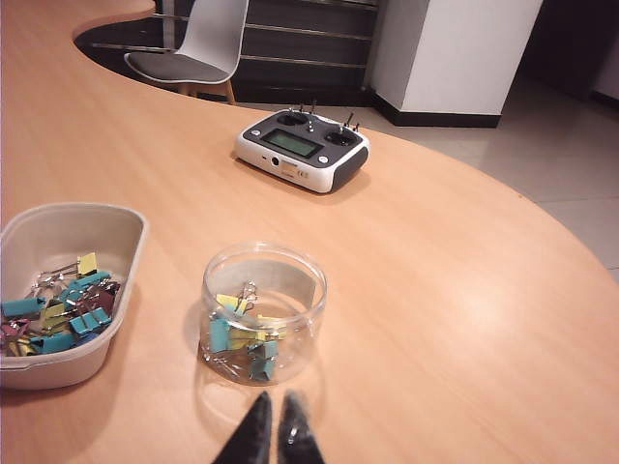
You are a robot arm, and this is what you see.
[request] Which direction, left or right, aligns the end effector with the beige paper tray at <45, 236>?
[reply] left
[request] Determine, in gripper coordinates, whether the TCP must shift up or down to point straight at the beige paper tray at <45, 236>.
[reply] down
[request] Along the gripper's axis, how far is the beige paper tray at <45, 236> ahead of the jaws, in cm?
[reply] 27.5 cm
